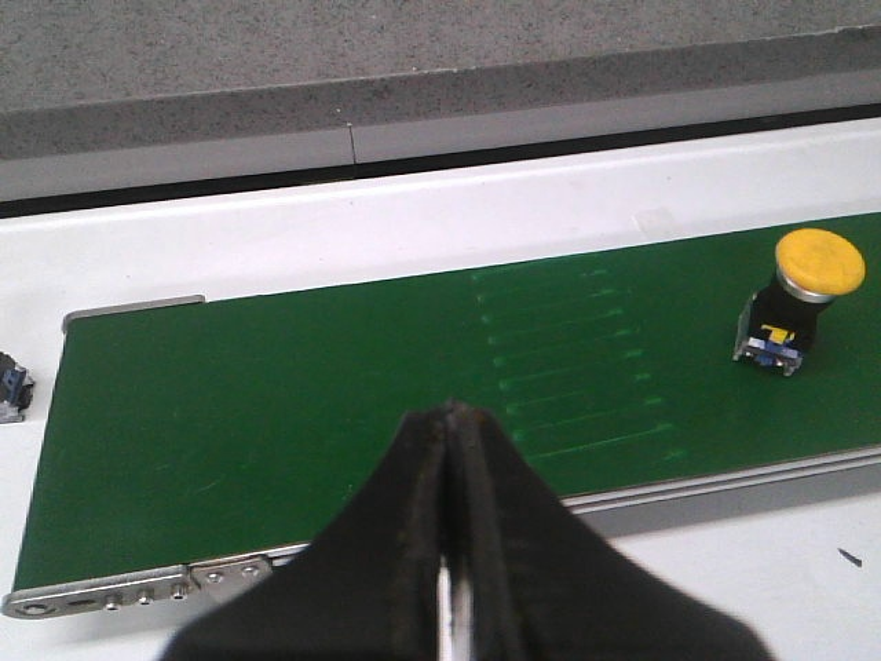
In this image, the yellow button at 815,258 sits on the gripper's right.
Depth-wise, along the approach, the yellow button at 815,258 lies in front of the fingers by 217 millimetres.
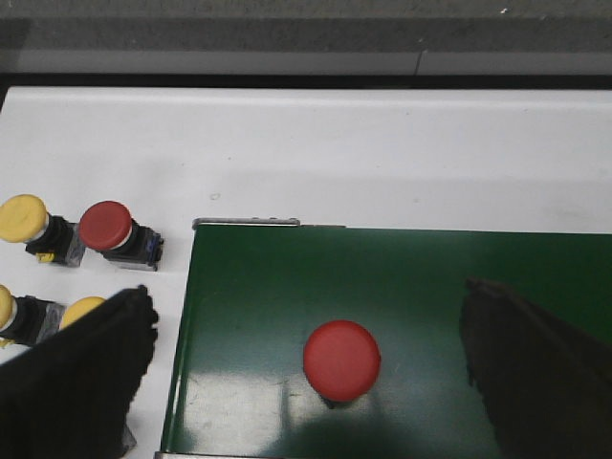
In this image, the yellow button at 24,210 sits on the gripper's left.
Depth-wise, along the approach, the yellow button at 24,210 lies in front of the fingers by 229 millimetres.
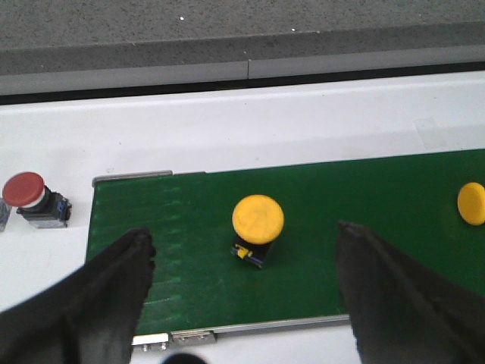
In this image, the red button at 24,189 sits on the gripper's left.
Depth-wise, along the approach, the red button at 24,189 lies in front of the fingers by 239 millimetres.
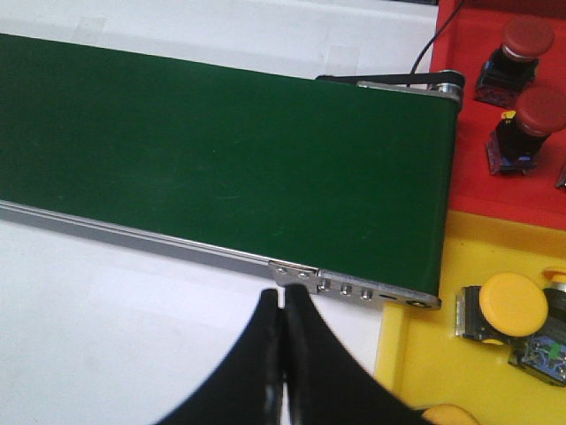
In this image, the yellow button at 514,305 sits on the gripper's right.
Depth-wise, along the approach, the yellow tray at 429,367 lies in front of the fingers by 156 millimetres.
